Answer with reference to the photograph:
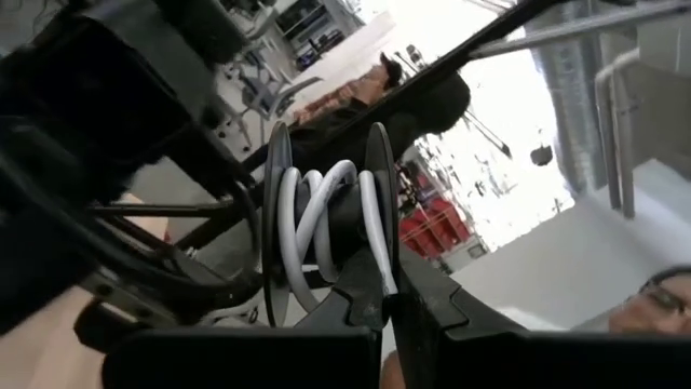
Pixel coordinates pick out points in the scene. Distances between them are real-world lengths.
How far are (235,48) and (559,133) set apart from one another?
138.81 inches

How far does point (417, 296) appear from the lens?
70 mm

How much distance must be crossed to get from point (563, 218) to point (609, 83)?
1.30m

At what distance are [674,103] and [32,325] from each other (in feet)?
10.60

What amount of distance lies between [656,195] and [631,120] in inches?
33.38

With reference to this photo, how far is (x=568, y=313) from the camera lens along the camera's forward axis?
97.89 inches

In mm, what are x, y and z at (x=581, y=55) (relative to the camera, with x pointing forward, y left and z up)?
(2550, -1725, 1045)

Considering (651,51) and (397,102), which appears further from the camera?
(651,51)

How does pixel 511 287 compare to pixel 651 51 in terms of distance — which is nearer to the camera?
pixel 651 51

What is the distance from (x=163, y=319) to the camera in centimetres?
16.4

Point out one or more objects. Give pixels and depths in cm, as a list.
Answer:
- black spool [346, 225]: 11.1 cm

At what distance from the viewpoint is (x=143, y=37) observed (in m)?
0.14

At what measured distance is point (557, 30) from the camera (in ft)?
1.81

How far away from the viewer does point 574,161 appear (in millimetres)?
3169

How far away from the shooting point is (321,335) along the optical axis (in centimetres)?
3.6

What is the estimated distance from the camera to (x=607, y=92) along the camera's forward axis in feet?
7.02

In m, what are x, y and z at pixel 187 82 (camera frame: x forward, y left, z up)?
(0.150, 0.069, 0.050)

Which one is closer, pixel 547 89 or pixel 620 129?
pixel 620 129
